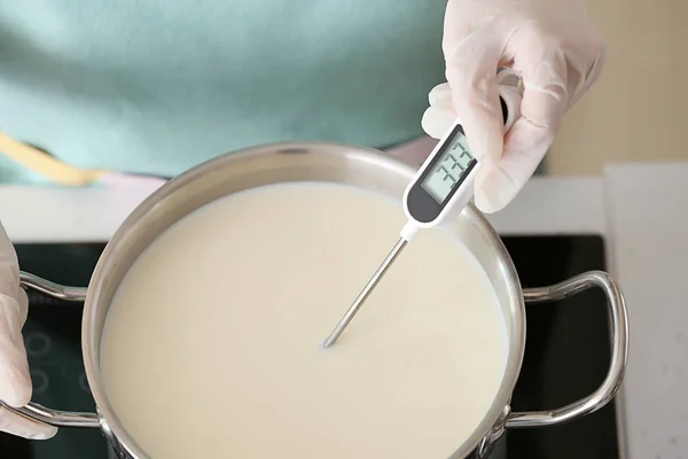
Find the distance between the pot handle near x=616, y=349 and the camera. 63.9 cm.
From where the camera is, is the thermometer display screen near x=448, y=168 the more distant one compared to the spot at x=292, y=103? Nope.
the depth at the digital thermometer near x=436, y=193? 64.5 cm.
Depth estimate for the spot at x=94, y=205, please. 83.3 cm.
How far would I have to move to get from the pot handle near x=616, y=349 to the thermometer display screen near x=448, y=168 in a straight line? 12.5 cm.
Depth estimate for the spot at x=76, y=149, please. 83.3 cm.
